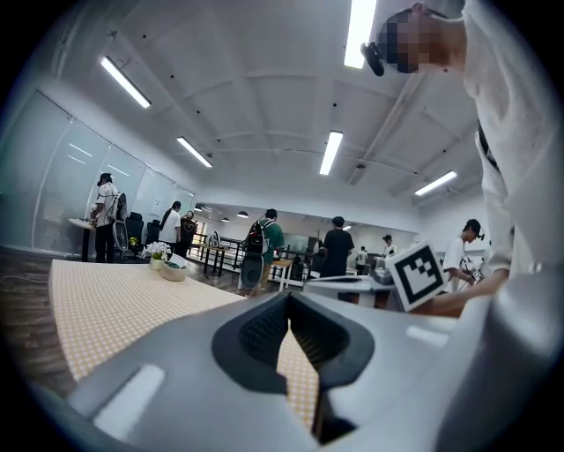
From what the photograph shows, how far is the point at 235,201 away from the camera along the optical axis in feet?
13.515

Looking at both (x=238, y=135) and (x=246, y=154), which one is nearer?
(x=238, y=135)

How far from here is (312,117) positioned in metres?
2.312

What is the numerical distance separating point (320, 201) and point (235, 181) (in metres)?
2.857

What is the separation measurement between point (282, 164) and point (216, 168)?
8.181 ft

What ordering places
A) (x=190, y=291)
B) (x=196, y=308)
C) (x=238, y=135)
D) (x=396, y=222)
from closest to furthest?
(x=196, y=308), (x=190, y=291), (x=238, y=135), (x=396, y=222)

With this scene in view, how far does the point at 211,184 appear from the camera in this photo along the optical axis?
4.339 m

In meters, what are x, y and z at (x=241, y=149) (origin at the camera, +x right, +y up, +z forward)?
(-0.950, 1.677, 2.651)

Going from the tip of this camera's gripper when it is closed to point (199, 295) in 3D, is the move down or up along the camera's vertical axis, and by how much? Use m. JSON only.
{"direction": "down", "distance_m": 0.325}

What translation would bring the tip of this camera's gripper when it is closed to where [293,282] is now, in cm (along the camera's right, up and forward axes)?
(24.7, -154.8, 338.8)

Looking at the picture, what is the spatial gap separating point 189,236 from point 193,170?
237.0cm

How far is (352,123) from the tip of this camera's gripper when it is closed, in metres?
3.223

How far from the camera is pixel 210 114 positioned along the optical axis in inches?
92.37

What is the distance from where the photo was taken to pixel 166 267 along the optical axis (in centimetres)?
64.2

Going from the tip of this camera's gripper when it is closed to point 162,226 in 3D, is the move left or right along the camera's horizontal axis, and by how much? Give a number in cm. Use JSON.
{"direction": "left", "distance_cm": 281.4}

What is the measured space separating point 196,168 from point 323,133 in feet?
13.625

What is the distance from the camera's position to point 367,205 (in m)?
3.731

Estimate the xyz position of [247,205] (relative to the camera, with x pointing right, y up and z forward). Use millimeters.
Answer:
(-1175, 621, 4057)

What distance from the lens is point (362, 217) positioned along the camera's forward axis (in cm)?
368.3

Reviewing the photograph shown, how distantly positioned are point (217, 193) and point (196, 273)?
2672 mm

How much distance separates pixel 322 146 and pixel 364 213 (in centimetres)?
229.5

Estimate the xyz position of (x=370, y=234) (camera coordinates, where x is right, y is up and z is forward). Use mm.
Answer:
(3460, -377, 4817)

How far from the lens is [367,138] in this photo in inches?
92.68

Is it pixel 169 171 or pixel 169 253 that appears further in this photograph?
pixel 169 171

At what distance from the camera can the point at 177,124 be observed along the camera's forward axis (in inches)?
92.46

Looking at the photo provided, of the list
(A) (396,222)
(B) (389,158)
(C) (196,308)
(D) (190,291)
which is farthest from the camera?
(A) (396,222)

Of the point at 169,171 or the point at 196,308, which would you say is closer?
the point at 196,308
